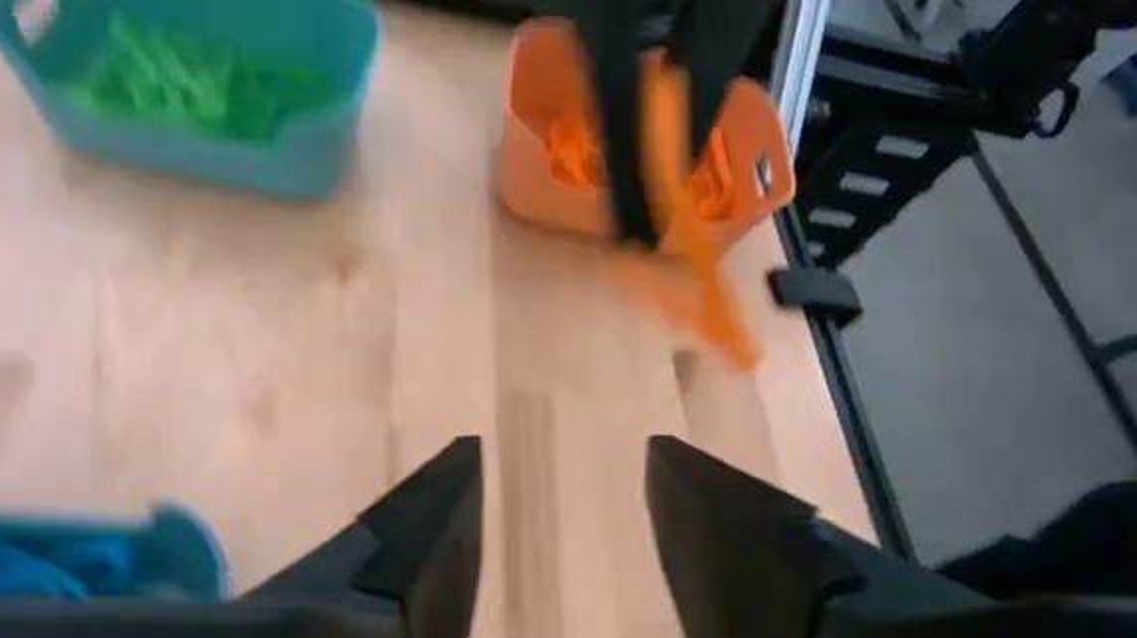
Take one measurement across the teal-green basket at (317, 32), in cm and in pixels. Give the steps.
True size ≈ 14.0 cm
Edges: (32, 98), (362, 98)
Apparent size = 362 - 32 = 330 px
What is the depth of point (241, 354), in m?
0.276
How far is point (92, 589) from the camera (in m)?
0.195
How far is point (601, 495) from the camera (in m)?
0.283
